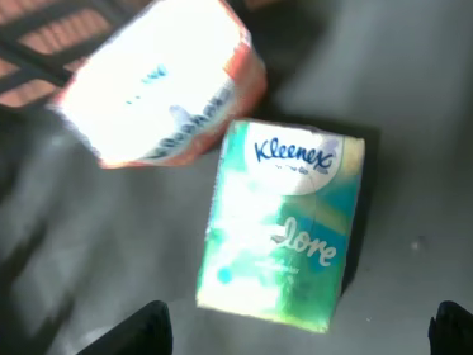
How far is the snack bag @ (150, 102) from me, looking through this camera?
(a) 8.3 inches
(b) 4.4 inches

b

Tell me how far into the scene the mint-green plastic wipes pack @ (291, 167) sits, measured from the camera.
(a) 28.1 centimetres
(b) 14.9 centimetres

b

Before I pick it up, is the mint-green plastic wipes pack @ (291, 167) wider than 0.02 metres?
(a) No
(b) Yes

b

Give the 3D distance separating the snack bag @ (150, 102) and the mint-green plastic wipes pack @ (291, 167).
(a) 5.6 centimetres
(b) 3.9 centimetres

a

